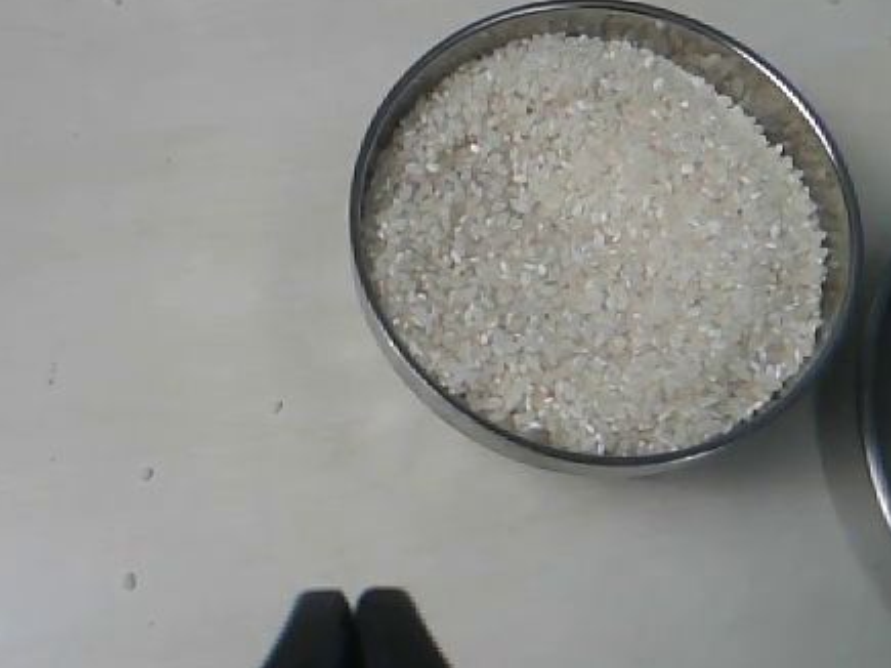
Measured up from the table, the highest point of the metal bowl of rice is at 6.7 cm.
